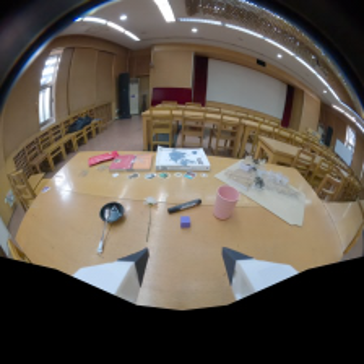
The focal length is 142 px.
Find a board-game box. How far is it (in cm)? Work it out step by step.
Pixel: (182, 158)
Endpoints: (157, 158), (209, 160)
Size in the image = sqrt((209 - 157)**2 + (160 - 158)**2) = 52 px
Real size ~ 28.8 cm
Depth = focal length * real size / size in the image = 142 * 28.8 / 52 = 78.6 cm
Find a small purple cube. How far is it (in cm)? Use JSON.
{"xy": [185, 220], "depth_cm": 45.0}
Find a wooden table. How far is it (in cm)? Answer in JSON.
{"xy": [74, 220], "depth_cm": 41.5}
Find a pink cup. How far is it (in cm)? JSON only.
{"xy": [226, 202], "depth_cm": 43.4}
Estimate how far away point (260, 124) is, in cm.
219.5
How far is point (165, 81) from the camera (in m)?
4.676
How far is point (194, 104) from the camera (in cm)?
306.2
